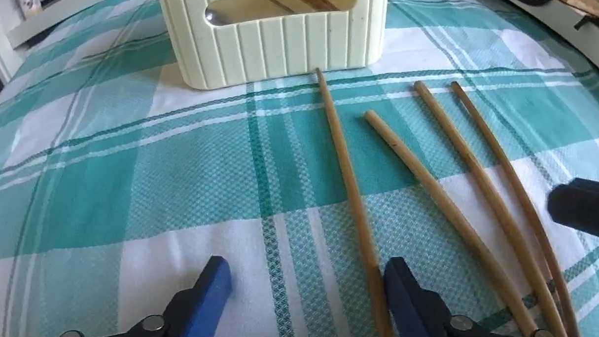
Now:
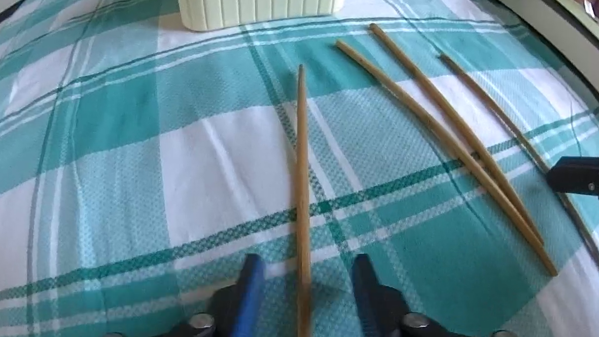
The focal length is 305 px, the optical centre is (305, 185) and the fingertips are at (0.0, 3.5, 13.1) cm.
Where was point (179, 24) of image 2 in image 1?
[179, 78]
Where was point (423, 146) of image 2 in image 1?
[462, 289]
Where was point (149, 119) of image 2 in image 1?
[118, 216]
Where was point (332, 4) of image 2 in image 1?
[365, 54]
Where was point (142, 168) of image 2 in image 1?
[101, 284]
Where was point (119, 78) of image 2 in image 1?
[102, 149]
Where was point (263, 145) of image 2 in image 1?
[236, 283]
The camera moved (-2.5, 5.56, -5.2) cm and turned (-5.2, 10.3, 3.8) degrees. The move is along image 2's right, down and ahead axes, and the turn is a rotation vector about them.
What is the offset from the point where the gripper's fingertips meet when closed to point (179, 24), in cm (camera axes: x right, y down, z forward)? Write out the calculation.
In image 1: (179, 78)
Lens distortion: too large to triangulate
Estimated depth ≈ 24.4 cm
Right of the camera ≈ -12.0 cm
Down from the camera ≈ -15.3 cm
Offset = (right, down, depth) - fingertips = (-12.0, -15.3, 24.4) - (0.0, 3.5, 13.1) = (-12.0, -18.8, 11.3) cm
Would closing now pinch that exact spot? no
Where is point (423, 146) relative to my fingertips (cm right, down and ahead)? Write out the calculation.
In image 1: (462, 289)
Lens distortion: too large to triangulate
Estimated depth ≈ 18.0 cm
Right of the camera ≈ 7.4 cm
Down from the camera ≈ -2.4 cm
Offset = (right, down, depth) - fingertips = (7.4, -2.4, 18.0) - (0.0, 3.5, 13.1) = (7.4, -5.9, 4.9) cm
Would closing now pinch that exact spot? no
